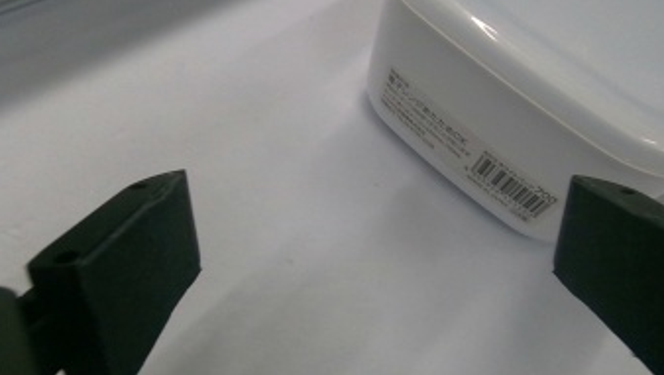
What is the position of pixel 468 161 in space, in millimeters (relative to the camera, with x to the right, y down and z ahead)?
(46, -9, 143)

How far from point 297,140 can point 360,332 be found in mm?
75

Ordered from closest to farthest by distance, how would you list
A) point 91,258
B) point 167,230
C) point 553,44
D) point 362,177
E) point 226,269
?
point 91,258 < point 167,230 < point 553,44 < point 226,269 < point 362,177

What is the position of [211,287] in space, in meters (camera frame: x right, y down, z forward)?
(-0.037, 0.031, 0.131)

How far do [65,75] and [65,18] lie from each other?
3.2 centimetres

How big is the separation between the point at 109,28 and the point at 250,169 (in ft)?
0.295

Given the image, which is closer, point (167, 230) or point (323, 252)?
point (167, 230)

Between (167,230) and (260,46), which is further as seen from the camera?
(260,46)

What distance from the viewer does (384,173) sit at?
0.527 ft

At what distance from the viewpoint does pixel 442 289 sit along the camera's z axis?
0.458 feet

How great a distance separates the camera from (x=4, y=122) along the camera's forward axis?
15.2 cm

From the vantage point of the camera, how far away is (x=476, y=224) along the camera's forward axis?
15.4 centimetres

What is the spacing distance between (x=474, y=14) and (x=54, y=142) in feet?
0.465

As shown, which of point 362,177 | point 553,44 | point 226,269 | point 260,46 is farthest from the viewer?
point 260,46

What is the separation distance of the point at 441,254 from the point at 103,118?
13.0 centimetres

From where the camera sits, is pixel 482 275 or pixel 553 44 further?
pixel 482 275

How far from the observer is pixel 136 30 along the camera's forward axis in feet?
0.598

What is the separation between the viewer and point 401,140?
0.557 ft

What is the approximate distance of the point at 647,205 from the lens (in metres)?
0.076

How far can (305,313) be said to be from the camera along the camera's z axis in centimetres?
13.0

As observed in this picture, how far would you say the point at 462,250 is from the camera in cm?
14.8

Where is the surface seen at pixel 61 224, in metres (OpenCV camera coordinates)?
(-0.084, 0.012, 0.136)

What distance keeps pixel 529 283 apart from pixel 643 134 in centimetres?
6.5
